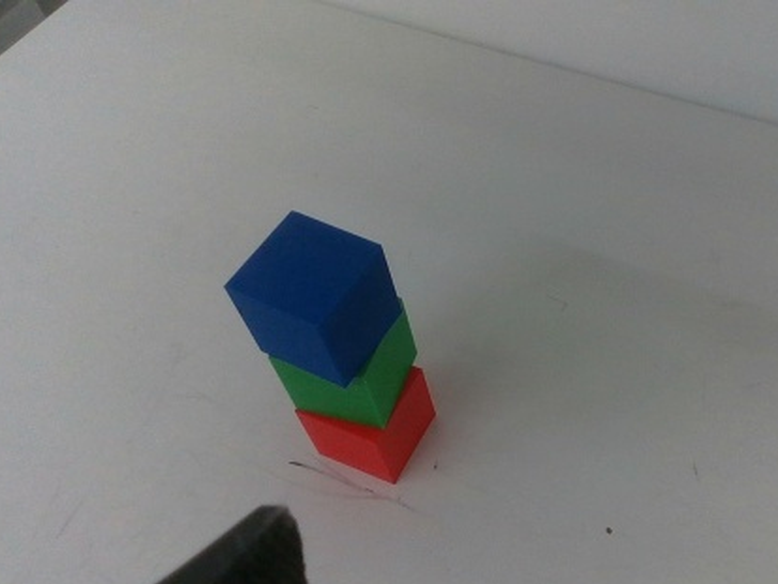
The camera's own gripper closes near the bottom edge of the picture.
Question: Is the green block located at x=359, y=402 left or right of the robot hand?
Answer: left

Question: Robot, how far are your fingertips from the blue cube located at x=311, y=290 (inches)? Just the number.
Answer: 10.4

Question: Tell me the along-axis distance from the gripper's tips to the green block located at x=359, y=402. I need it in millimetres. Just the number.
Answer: 282

